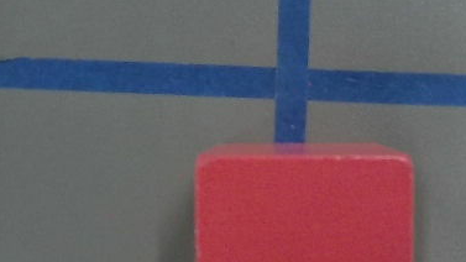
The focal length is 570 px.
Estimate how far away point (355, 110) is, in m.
0.18
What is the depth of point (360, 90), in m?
0.18
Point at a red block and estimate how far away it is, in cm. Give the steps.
Position in the image: (304, 226)
Edge pixels: (197, 253), (412, 253)
Apparent size = 412 - 197 = 215 px
True size ≈ 5.1 cm
Depth = focal length * true size / apparent size = 570 * 5.1 / 215 = 13.5 cm
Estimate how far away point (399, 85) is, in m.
0.18
